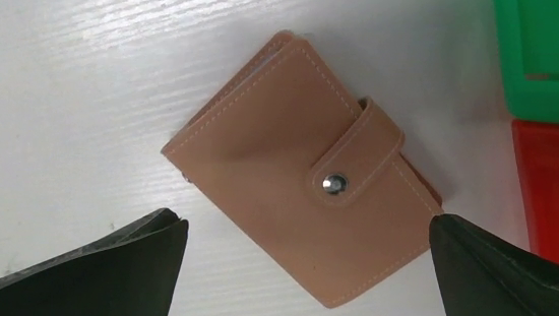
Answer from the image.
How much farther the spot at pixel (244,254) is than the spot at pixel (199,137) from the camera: 42 mm.
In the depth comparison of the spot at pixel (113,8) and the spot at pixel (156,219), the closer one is the spot at pixel (156,219).
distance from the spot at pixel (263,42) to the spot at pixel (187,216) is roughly 90 mm
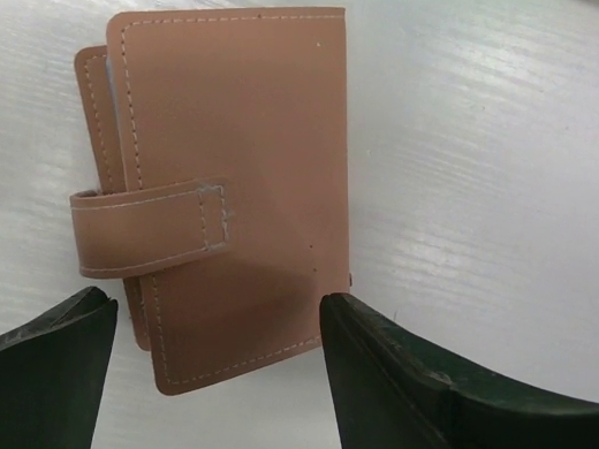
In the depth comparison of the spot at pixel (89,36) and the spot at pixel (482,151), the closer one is the spot at pixel (89,36).
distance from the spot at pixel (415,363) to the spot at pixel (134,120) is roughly 82 mm
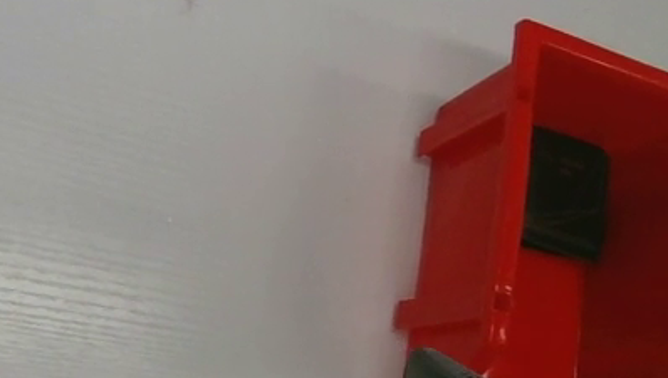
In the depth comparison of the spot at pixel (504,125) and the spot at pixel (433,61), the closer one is the spot at pixel (504,125).
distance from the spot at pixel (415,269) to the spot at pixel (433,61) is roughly 113 mm
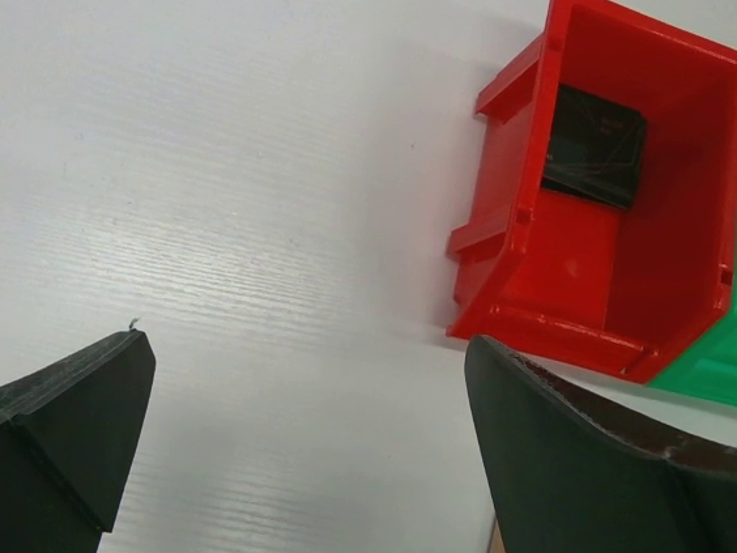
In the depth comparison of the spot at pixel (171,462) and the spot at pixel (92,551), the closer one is the spot at pixel (92,551).
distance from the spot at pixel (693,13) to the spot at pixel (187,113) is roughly 353 mm
